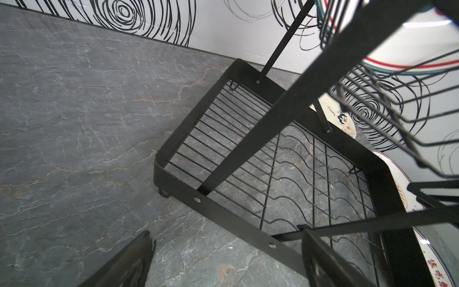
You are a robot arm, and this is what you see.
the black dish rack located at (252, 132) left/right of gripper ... Right.
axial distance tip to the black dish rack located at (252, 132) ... 0.8 inches.
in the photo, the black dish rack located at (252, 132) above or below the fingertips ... Above.
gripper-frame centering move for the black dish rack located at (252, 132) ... Right: 0.6 inches, then up: 2.1 inches.
